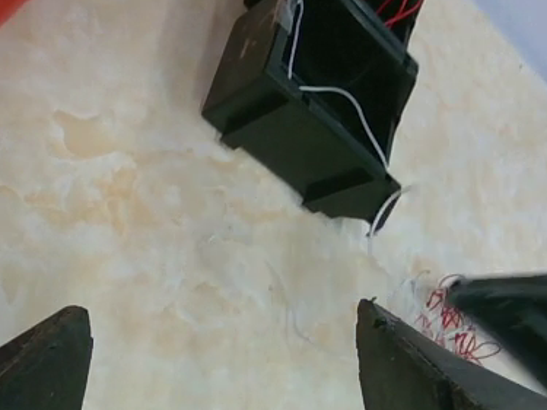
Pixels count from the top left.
Q1. is the spot at (267, 149) behind the spot at (16, 16) depth-wise
Return a boolean.
A1. True

Q2. How far away from the viewer does the spot at (260, 394) sit? Answer in centimetres. A rough figure will do.
A2. ~38 cm

Q3. If you measured straight from the spot at (216, 73) to the spot at (260, 394) with a ruler, what would you get? Answer in centimetres. A rough figure will do.
A3. ~23 cm

Q4. 100 cm: is the spot at (216, 73) farther than that from the camera? Return a boolean.
A4. False

Q5. i need the depth for the spot at (327, 324)
Answer in centimetres. A rough figure will do.
A5. ~45 cm

Q6. Along the viewing direction, how far away is the spot at (212, 190)? Answer in centimetres. A rough figure will do.
A6. ~40 cm

